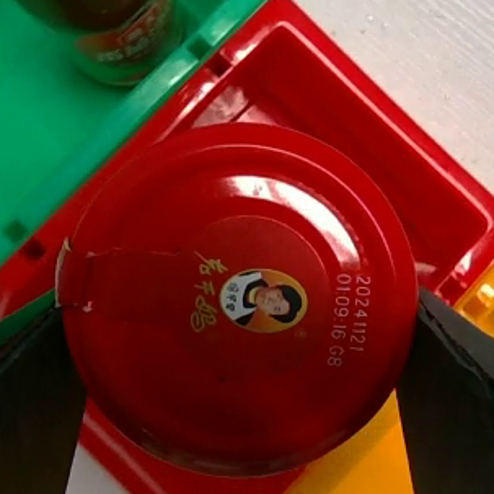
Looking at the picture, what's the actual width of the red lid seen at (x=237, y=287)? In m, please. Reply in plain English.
The real width of the red lid seen at (x=237, y=287) is roughly 0.064 m.
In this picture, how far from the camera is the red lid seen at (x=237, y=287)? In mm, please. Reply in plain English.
From the viewpoint of this photo, the red lid seen at (x=237, y=287) is 114 mm away.
